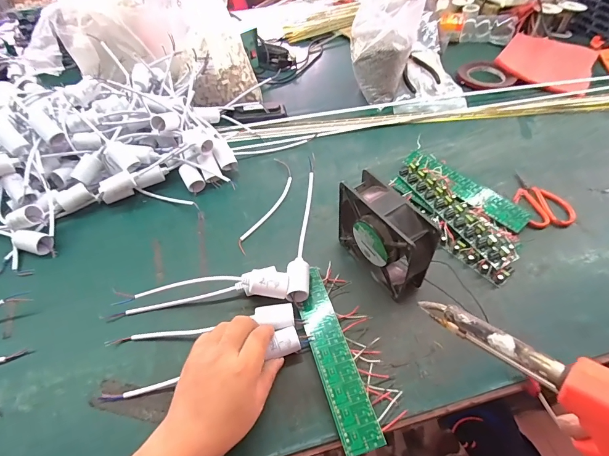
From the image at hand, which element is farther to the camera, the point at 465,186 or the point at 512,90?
the point at 512,90

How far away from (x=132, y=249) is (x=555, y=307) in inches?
22.00

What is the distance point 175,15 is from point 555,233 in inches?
30.29

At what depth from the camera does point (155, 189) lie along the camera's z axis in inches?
22.01

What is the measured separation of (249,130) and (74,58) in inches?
12.69

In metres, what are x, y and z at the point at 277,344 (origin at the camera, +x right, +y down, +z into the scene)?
(-0.029, 0.125, 0.367)

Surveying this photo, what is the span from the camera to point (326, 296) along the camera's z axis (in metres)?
0.414

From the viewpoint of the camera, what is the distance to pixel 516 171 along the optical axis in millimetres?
565

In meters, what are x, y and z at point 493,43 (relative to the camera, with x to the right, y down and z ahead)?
(0.477, -0.466, 0.867)

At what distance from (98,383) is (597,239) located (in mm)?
646

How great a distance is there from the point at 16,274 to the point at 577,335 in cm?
71.0

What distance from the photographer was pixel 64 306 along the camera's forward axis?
426 mm

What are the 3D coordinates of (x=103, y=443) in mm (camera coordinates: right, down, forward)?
(-196, 210, 335)

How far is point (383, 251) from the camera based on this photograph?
388mm

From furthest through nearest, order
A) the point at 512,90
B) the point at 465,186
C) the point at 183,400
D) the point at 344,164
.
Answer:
1. the point at 512,90
2. the point at 344,164
3. the point at 465,186
4. the point at 183,400

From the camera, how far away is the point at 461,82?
75.6 cm

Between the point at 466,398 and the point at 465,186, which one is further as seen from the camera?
the point at 465,186

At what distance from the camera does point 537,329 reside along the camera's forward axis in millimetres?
404

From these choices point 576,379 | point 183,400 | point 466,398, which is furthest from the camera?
point 466,398

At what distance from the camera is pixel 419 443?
1.659 ft

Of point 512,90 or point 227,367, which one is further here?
point 512,90

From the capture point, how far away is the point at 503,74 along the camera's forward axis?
2.505 feet

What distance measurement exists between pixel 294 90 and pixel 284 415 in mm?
691
